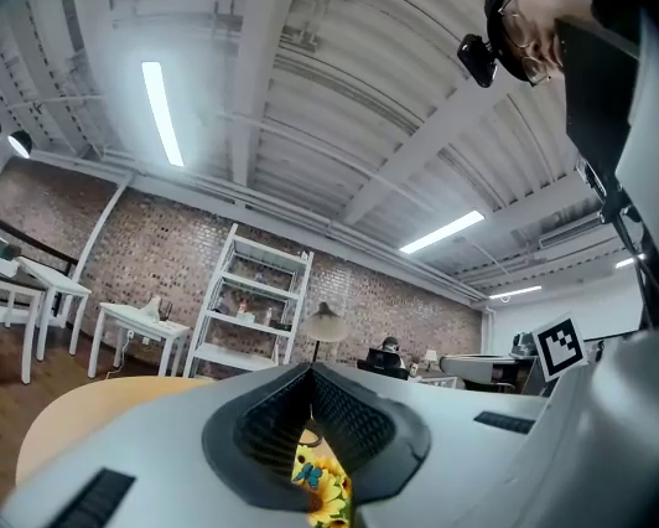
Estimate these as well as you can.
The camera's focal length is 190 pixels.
Out of the point at column 309, row 191 and the point at column 434, row 336, which is closer in?

The point at column 309, row 191.

What is the true 3D distance from the point at column 227, row 103 to the point at column 309, row 191?

Approx. 1.52 m.

Tell me the distance from the viewpoint to the point at column 463, row 254.

Approx. 3.27 m.

